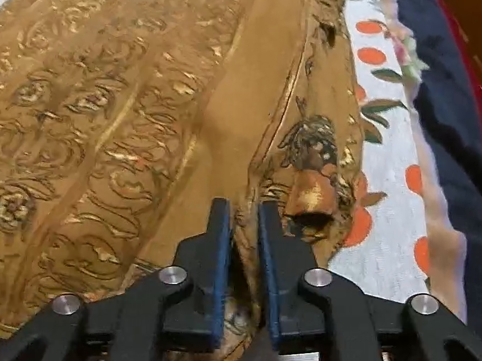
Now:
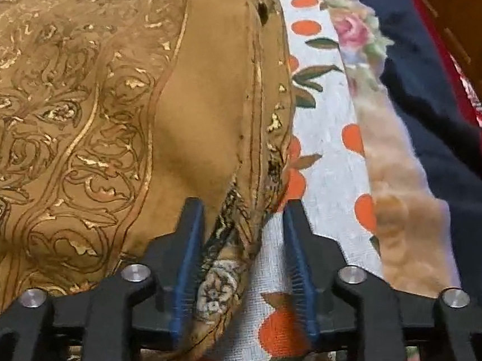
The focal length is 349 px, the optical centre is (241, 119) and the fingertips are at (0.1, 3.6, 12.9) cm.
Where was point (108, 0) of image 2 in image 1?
out of view
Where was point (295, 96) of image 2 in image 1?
[364, 130]
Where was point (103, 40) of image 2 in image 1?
[152, 37]
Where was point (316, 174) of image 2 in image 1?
[381, 213]
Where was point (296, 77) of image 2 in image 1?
[363, 109]
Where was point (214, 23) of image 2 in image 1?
[270, 33]
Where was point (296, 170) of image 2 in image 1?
[362, 207]
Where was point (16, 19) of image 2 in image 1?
[65, 1]
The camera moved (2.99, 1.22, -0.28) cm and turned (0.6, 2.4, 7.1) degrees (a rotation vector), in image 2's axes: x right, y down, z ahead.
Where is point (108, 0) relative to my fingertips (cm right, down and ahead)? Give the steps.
Match in image 1: out of view, so can't triangulate
Estimated depth ≈ 25.4 cm
Right of the camera ≈ -10.7 cm
Down from the camera ≈ -9.6 cm
Offset = (right, down, depth) - fingertips = (-10.7, -9.6, 25.4) - (0.1, 3.6, 12.9) = (-10.8, -13.2, 12.5) cm
Would closing now pinch that exact spot? no
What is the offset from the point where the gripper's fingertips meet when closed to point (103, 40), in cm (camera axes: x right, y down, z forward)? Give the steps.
Match in image 1: (152, 37)
Lens distortion: too large to triangulate
Estimated depth ≈ 19.8 cm
Right of the camera ≈ -8.5 cm
Down from the camera ≈ -4.9 cm
Offset = (right, down, depth) - fingertips = (-8.5, -4.9, 19.8) - (0.1, 3.6, 12.9) = (-8.6, -8.5, 6.9) cm
Would closing now pinch that exact spot? no
